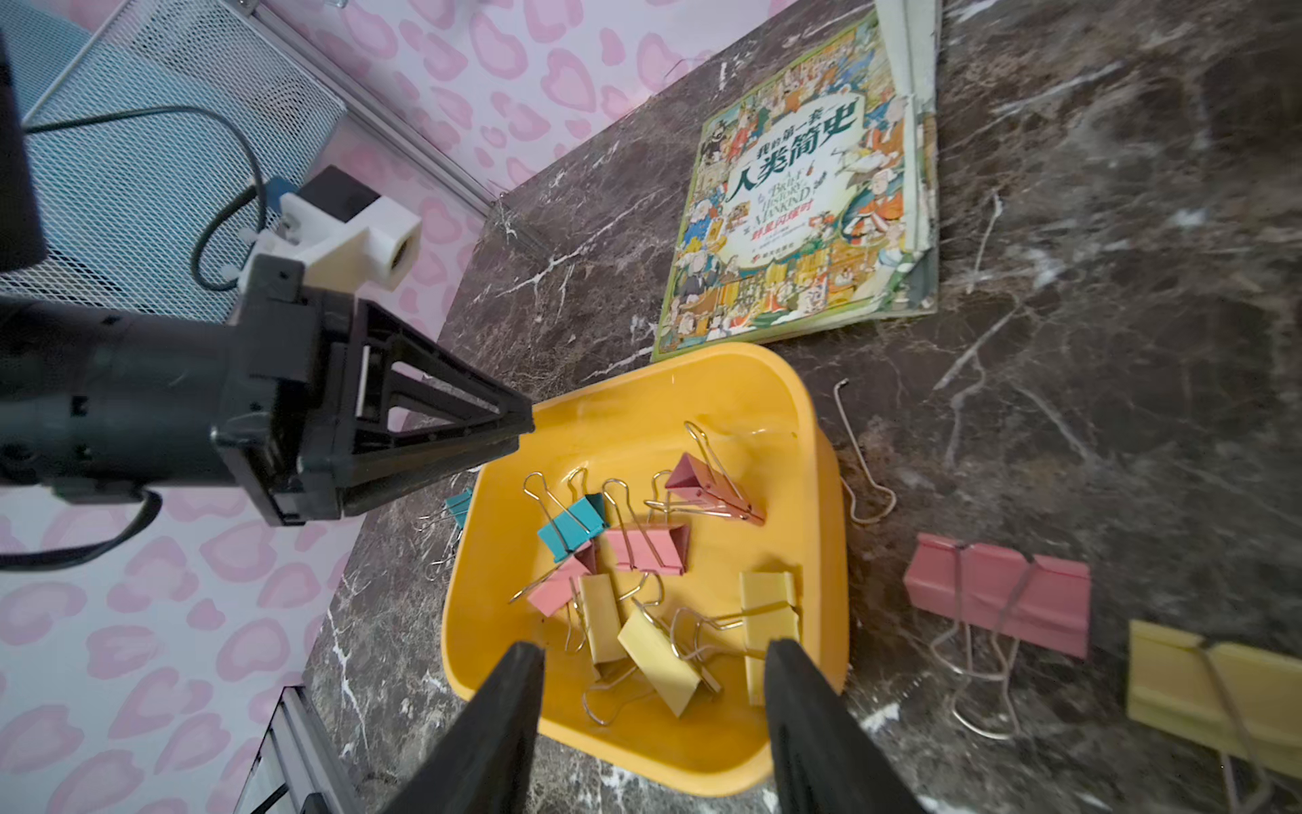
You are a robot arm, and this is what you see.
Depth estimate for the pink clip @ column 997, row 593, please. 0.15 m
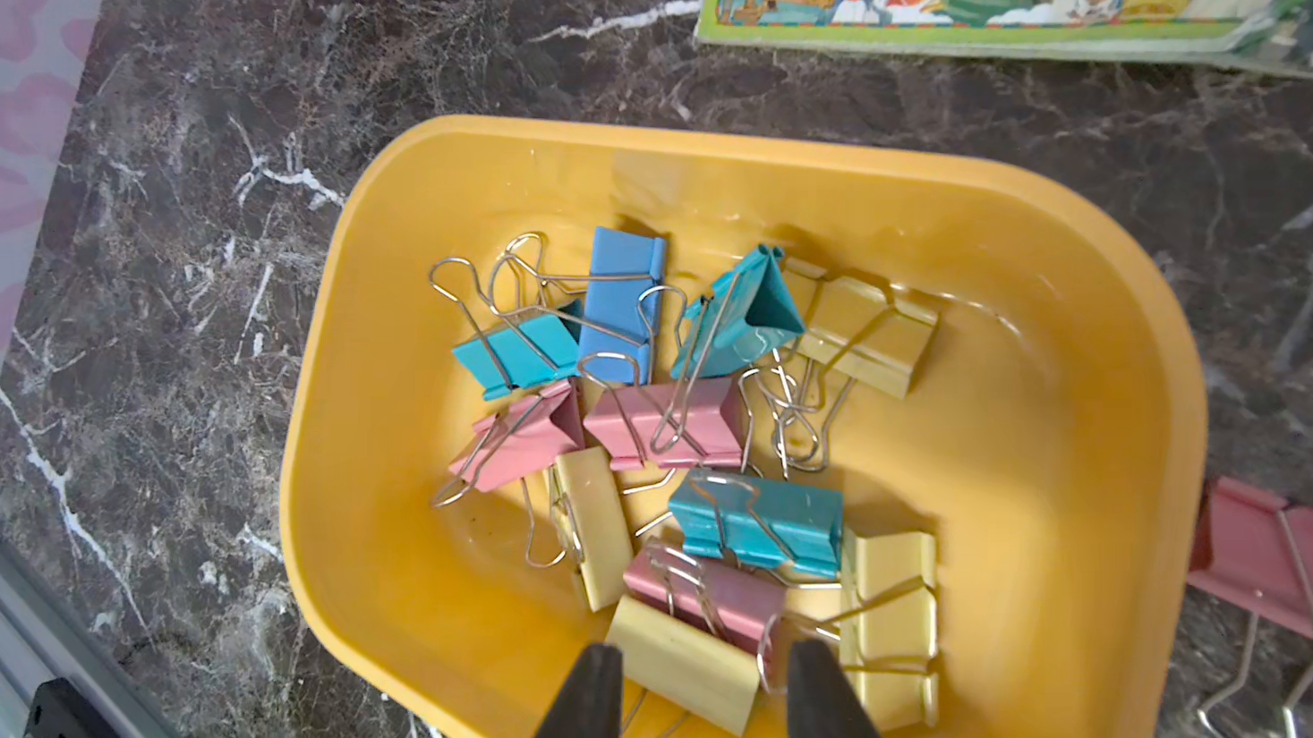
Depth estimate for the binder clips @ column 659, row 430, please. 0.21 m
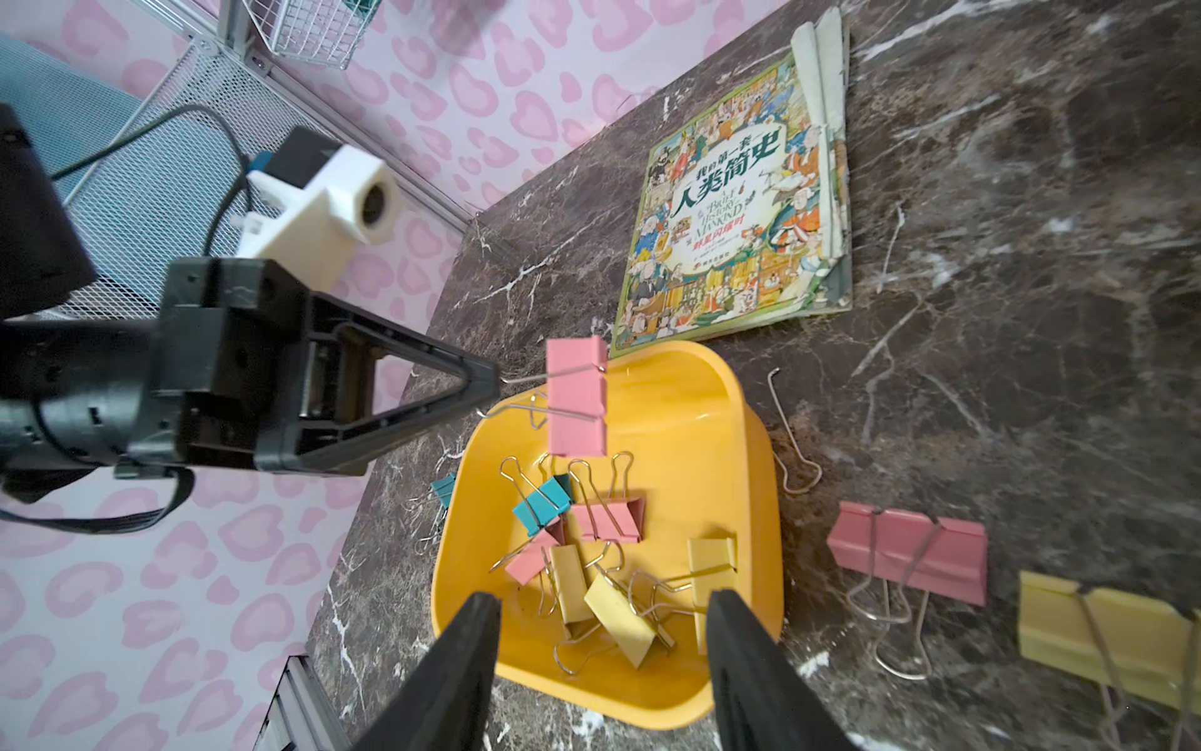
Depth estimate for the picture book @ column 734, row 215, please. 0.32 m
